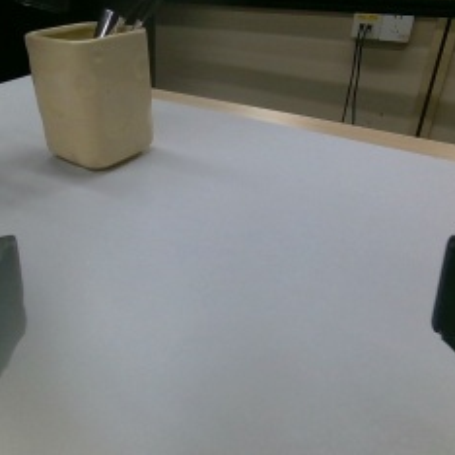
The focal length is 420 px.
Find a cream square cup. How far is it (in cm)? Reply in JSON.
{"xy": [88, 70], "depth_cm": 32.1}
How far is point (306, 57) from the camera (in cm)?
144.9
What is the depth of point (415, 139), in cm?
46.9
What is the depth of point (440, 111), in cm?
132.8
